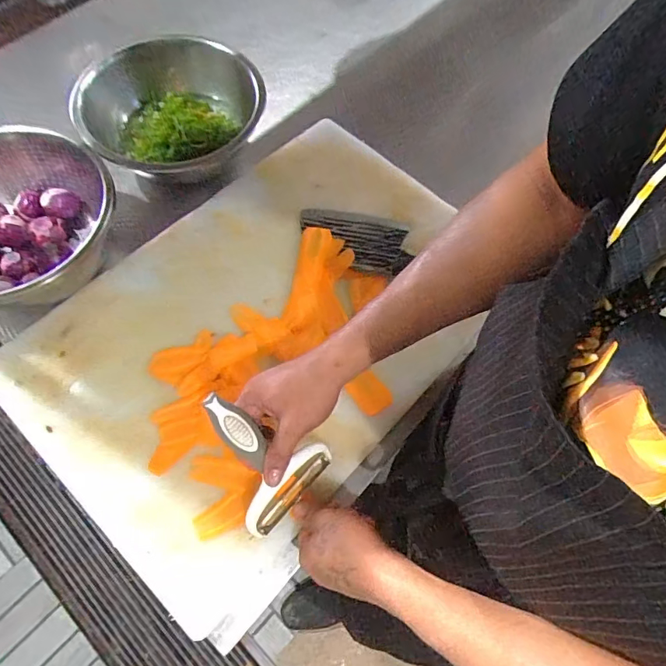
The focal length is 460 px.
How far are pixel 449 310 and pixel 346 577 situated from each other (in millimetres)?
255

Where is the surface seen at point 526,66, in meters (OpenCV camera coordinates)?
(0.581, -0.801, 1.390)

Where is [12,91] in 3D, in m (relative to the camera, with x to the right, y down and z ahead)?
(-0.479, -0.360, 0.690)

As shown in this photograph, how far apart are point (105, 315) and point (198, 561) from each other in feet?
1.026

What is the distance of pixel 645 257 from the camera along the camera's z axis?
211 mm

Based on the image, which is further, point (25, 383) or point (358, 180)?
point (358, 180)

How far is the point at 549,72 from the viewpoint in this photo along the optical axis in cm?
146.4

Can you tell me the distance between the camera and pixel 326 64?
105.1cm

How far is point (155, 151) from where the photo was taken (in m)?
0.668

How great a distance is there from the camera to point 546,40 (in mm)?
1374

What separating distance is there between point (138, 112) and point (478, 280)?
23.34 inches

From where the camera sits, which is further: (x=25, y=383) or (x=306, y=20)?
(x=306, y=20)

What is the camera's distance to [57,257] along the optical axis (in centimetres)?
58.9

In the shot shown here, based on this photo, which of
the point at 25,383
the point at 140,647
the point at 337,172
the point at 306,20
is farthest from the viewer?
the point at 140,647

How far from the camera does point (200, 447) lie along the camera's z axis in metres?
0.514

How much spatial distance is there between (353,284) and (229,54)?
15.65 inches

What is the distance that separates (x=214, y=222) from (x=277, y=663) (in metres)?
1.038

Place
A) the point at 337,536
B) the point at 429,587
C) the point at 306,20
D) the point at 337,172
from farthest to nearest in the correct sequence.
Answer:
the point at 306,20 > the point at 337,172 > the point at 337,536 > the point at 429,587

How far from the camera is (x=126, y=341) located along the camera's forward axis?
1.883 ft

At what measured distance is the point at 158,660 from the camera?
3.574ft

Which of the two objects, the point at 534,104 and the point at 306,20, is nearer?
the point at 306,20

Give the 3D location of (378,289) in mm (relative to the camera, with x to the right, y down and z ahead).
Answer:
(60, -57, 612)

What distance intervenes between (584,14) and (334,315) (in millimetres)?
1456
